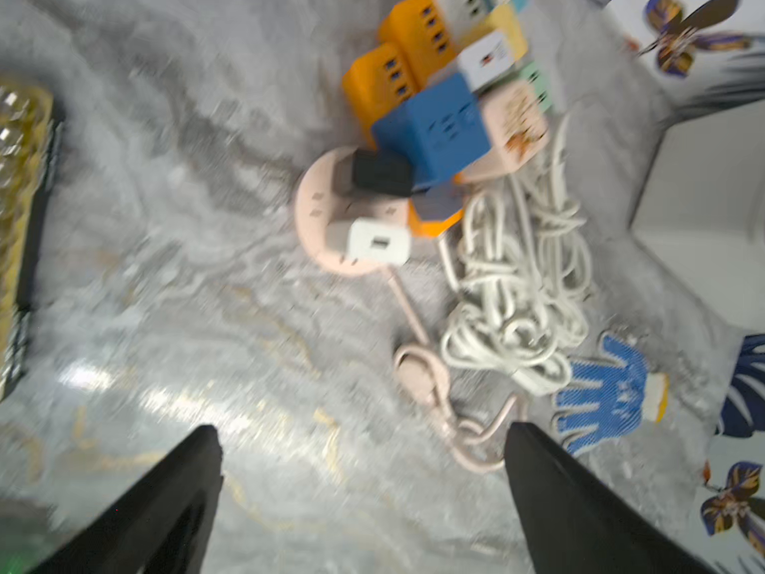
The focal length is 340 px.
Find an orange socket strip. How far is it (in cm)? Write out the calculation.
Pixel: (379, 86)
Opposite edges: (352, 108), (413, 80)
Apparent size = √((413 − 352)² + (108 − 80)²) = 67 px
Physical size ≈ 5.9 cm
Distance = focal length × physical size ÷ apparent size = 340 × 5.9 ÷ 67 = 29.9 cm
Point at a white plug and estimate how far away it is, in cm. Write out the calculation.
Pixel: (366, 239)
Opposite edges: (366, 260), (371, 218)
Apparent size = √((371 − 366)² + (260 − 218)²) = 42 px
Physical size ≈ 2.7 cm
Distance = focal length × physical size ÷ apparent size = 340 × 2.7 ÷ 42 = 21.9 cm
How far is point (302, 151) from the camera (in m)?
0.294
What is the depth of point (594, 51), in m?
0.418
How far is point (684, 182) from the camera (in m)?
0.422
